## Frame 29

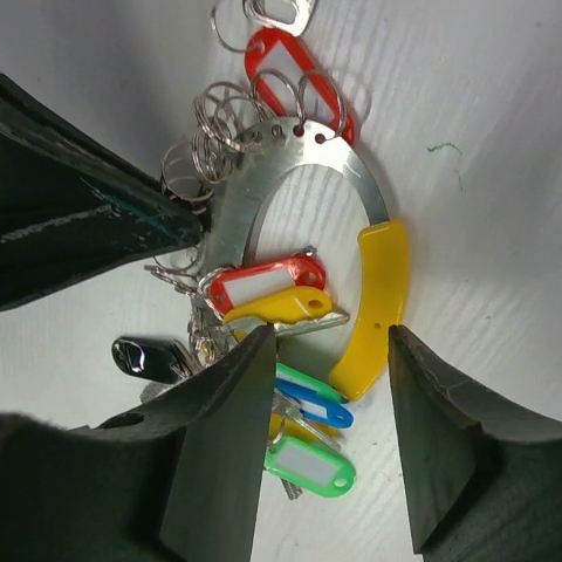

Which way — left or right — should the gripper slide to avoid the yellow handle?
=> Left.
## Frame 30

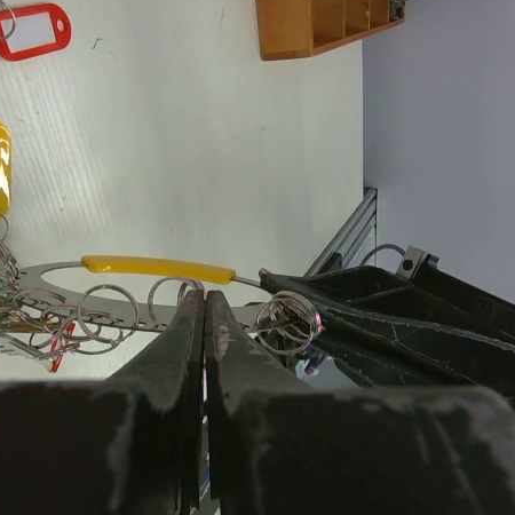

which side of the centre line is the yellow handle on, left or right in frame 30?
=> Left.
